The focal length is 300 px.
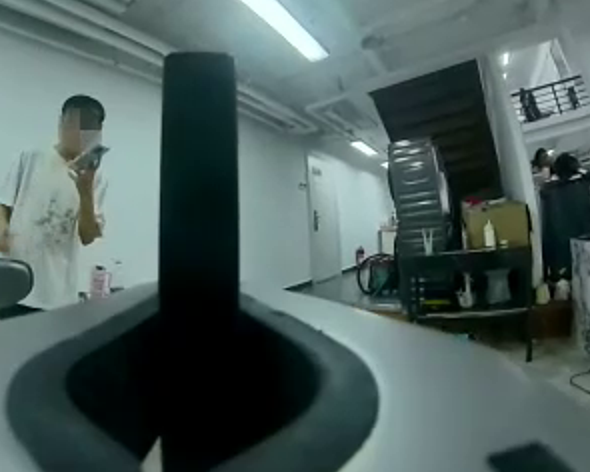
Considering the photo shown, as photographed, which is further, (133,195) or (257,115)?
(257,115)

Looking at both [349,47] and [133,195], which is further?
[349,47]

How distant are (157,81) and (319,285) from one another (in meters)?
3.59

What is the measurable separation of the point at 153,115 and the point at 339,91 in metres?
2.23

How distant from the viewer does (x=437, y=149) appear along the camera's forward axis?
3207 millimetres

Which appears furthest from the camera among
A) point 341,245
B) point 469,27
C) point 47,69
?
point 341,245

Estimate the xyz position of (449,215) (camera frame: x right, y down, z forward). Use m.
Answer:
(1.604, -0.151, 3.226)

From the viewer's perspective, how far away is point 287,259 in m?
4.05

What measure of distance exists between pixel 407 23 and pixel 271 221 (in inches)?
101.34

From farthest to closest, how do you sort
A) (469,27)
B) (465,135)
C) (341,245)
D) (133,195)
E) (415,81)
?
(341,245)
(465,135)
(415,81)
(469,27)
(133,195)

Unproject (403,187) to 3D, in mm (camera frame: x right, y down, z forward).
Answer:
(1138, -466, 3241)

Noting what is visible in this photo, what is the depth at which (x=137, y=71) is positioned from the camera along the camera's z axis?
1.97m

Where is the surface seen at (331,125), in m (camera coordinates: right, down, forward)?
(0.555, -1.507, 4.138)

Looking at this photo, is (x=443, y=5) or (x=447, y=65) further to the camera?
(x=447, y=65)

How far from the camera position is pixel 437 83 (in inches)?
128.68

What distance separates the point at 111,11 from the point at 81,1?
0.22 meters

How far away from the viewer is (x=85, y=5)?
119.7 cm

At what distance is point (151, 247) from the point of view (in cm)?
226.8

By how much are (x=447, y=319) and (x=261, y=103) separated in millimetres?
2640

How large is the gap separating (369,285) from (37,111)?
392.7 centimetres

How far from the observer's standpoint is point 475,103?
3.40 metres

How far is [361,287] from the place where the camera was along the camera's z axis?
13.407 feet

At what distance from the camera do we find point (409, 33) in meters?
2.52
